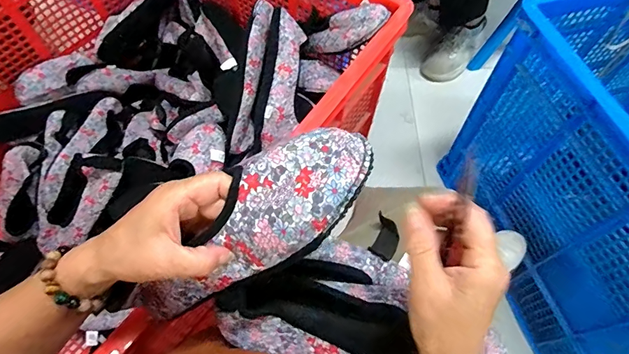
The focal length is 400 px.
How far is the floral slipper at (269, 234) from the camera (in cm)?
31.6
